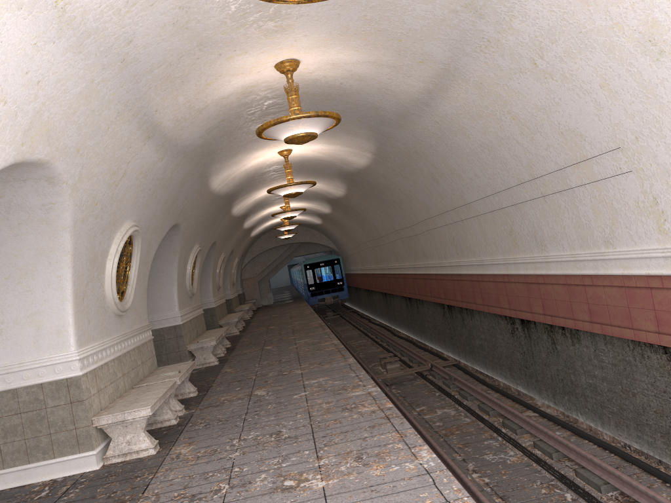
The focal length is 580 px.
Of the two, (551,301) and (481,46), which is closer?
(481,46)

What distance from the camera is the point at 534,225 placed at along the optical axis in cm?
756

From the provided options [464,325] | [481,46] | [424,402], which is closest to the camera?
[481,46]

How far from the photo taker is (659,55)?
13.8 ft

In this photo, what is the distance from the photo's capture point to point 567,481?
612cm

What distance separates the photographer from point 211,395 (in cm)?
874

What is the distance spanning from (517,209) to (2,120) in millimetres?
6170

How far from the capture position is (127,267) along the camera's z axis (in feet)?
26.1

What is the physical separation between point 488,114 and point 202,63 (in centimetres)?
329

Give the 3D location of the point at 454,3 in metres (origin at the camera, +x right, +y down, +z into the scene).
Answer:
(1.04, -2.17, 5.10)

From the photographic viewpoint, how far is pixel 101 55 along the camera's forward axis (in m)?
4.40

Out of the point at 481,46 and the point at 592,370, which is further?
the point at 592,370

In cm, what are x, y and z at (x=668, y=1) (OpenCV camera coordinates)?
(218, -163, 380)

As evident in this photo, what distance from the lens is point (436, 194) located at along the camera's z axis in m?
10.7

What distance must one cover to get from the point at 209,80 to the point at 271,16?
1267 millimetres

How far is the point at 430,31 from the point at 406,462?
13.2ft

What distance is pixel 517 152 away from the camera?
697cm

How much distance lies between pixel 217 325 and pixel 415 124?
1133 cm

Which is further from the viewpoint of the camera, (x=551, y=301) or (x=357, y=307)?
(x=357, y=307)

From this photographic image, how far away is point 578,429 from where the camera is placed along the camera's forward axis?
283 inches

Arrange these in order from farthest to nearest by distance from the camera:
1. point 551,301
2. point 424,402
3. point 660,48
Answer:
point 424,402 > point 551,301 > point 660,48

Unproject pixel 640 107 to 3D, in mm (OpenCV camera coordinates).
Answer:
(2475, -1172, 4715)

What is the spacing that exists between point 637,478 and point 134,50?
6.12m
